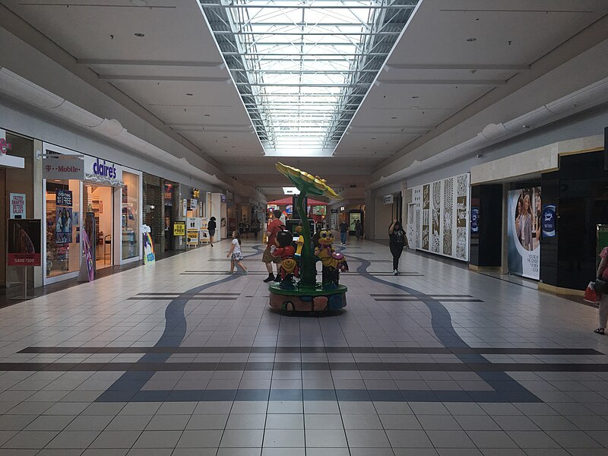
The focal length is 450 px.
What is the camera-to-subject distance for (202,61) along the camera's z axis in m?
10.1

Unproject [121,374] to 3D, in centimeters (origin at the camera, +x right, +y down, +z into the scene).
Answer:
(-174, 140, 426)

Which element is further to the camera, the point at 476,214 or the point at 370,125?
the point at 370,125

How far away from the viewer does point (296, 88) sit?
14656mm

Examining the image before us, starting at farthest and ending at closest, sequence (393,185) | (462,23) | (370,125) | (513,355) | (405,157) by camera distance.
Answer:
(393,185)
(405,157)
(370,125)
(462,23)
(513,355)

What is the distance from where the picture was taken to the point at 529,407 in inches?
141

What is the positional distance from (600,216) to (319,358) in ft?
22.3

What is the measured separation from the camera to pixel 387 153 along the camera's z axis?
24.0m

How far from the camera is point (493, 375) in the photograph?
4.32 meters

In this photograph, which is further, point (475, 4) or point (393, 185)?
point (393, 185)

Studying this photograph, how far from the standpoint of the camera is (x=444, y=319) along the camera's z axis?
674cm

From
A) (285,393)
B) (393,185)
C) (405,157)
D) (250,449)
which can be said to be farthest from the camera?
(393,185)

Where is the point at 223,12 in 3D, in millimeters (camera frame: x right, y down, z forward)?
(-1629, -4376, 9055)

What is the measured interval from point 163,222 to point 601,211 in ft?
48.8

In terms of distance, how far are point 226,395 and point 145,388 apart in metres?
0.74

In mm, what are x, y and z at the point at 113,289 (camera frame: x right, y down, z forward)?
(-3963, 1274, 9281)

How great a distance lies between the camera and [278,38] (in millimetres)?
10789

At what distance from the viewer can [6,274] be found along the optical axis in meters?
9.26

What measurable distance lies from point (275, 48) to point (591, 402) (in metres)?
10.1

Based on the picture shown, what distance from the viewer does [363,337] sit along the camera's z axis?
5660 millimetres

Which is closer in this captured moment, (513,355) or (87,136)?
(513,355)

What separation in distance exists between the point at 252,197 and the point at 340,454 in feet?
148

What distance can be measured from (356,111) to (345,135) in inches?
149
